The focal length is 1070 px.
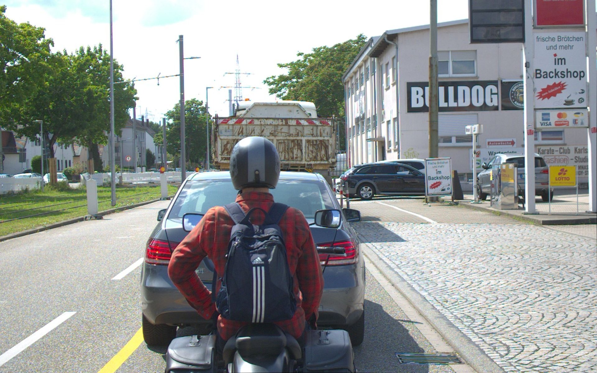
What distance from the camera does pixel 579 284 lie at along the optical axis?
12573mm

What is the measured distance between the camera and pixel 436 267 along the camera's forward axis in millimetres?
15335

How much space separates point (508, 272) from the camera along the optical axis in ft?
46.5

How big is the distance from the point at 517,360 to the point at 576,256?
8.25m

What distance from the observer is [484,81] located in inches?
1951

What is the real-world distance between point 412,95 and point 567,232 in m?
29.0

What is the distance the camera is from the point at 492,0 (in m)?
25.4

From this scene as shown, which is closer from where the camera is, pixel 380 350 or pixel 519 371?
pixel 519 371

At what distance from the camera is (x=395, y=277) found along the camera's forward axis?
47.6 ft

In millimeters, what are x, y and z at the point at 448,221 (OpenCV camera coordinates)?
(3641, 921, 25489)

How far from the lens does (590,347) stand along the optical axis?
8569 mm

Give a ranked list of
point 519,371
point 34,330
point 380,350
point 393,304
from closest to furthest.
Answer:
point 519,371 < point 380,350 < point 34,330 < point 393,304

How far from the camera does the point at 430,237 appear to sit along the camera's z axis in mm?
21103

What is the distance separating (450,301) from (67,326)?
4.20 meters

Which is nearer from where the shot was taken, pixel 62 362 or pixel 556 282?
pixel 62 362

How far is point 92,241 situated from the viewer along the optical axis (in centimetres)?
2117

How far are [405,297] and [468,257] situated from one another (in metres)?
4.35

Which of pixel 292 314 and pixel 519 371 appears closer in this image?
pixel 292 314

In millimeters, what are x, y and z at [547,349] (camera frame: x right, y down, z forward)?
(2012, 1334, 8551)

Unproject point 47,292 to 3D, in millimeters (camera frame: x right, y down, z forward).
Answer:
(-3057, 1330, 13053)

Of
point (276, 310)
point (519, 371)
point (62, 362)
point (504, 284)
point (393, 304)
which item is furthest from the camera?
point (504, 284)

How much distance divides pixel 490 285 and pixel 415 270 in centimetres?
228

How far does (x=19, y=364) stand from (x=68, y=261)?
349 inches
